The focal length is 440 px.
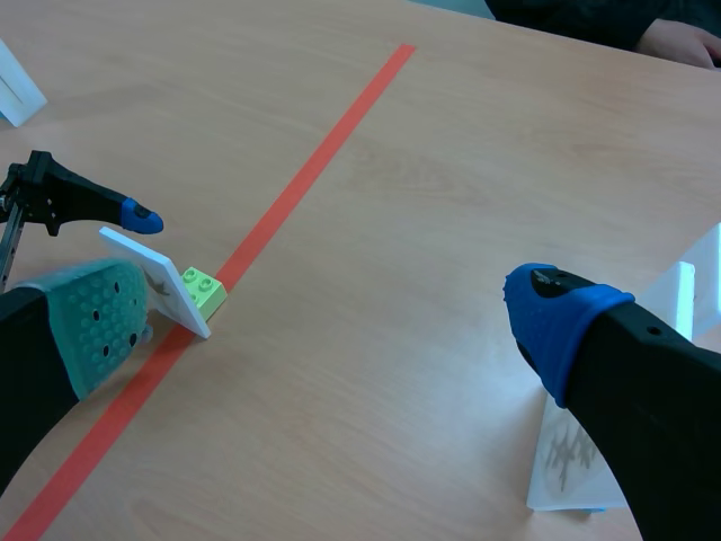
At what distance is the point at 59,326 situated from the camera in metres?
0.09

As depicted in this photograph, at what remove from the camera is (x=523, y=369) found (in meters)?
0.32

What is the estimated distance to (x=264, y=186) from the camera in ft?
1.38

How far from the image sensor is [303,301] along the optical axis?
35.5 cm

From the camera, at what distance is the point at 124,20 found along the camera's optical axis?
579mm

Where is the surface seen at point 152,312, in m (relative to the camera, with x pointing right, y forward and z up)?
(-0.171, 0.348, -0.035)

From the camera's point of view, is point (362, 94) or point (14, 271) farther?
point (362, 94)

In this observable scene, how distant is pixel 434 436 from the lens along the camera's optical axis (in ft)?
0.98

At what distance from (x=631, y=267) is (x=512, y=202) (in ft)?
0.38

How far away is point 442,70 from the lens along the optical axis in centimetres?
51.4

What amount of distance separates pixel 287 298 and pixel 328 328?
0.04 m

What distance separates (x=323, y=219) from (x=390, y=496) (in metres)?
0.23

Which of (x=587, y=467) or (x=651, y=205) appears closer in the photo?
(x=587, y=467)

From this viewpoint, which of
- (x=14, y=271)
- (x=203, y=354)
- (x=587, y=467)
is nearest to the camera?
(x=587, y=467)

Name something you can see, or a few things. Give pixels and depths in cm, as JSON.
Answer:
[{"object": "card", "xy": [158, 286], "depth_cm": 30.2}]

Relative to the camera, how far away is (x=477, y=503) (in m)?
0.28

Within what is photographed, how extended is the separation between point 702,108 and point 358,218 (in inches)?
15.75

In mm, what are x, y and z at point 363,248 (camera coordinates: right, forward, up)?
(-4, 381, 17)
